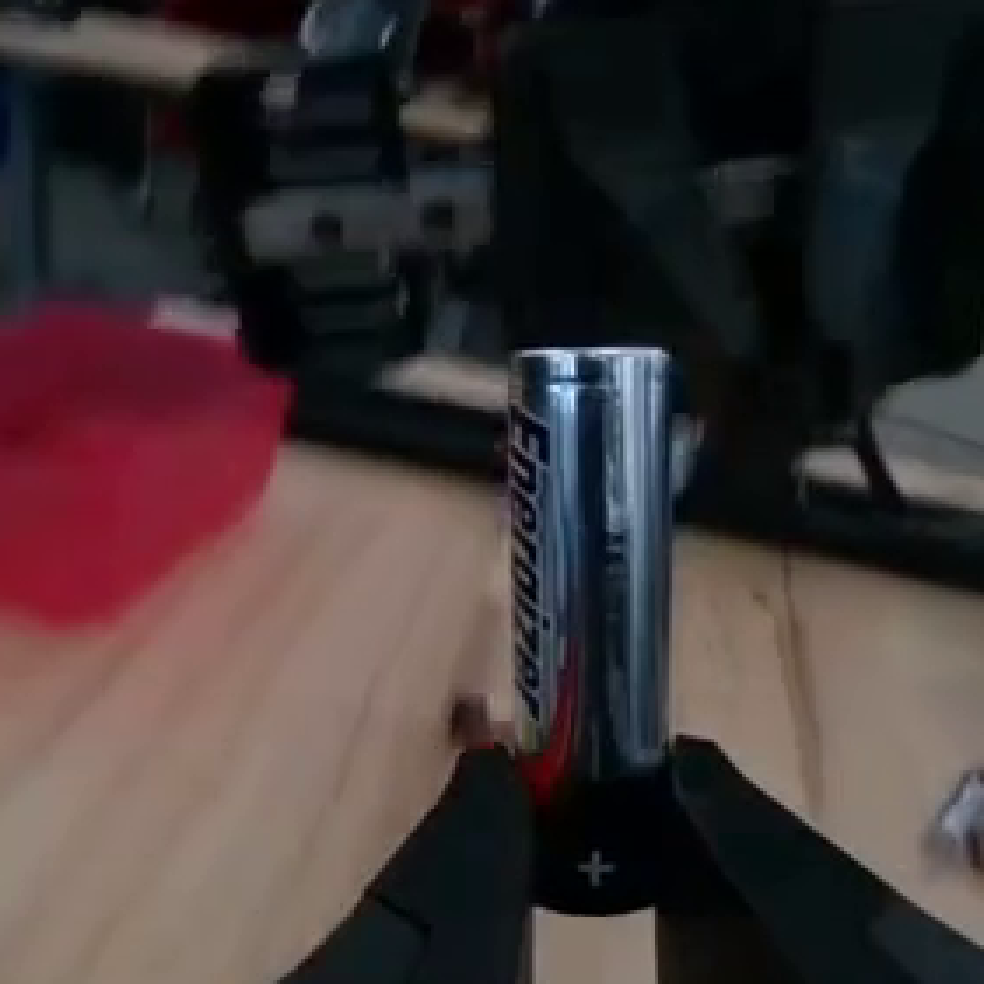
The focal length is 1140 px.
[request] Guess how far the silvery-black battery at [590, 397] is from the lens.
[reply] 9.6 centimeters
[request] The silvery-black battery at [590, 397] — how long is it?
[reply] 4.9 centimeters
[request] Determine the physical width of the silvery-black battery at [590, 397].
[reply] 1.3 centimeters
